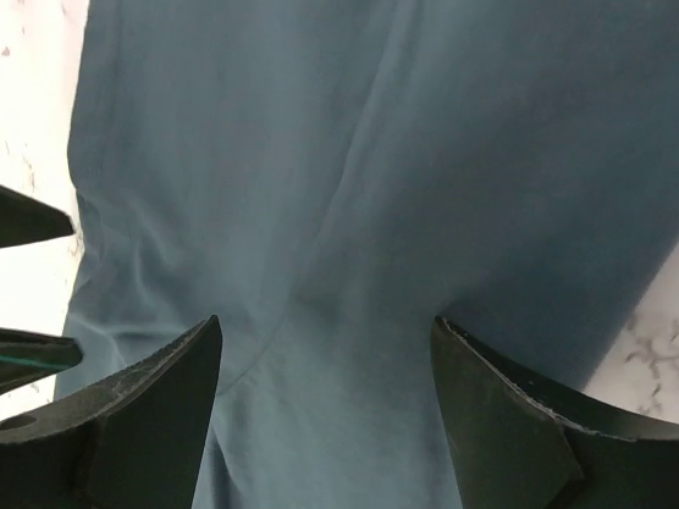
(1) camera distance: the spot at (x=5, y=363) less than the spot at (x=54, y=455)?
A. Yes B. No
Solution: B
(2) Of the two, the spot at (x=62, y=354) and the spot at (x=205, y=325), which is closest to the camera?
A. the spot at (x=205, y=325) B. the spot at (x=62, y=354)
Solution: A
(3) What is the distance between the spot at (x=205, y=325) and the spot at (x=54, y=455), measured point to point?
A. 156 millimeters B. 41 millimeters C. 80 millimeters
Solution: C
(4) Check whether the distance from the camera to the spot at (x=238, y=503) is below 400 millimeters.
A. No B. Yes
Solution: B
